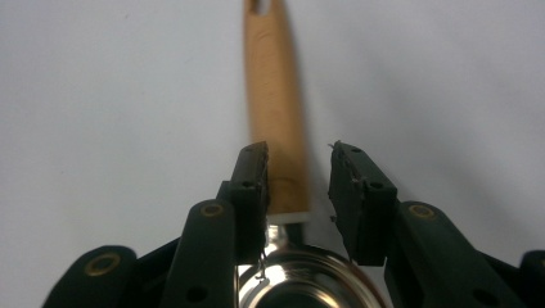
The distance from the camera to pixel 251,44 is 13.9 centimeters.
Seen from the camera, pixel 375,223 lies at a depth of 7.4 centimeters.
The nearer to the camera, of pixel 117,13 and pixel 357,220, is pixel 357,220.
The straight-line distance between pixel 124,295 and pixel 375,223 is 6.0 centimeters.
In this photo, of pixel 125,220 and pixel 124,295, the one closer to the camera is pixel 124,295.
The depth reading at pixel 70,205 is 14.6 centimeters.
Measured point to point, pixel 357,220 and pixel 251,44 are 10.2 centimeters apart.
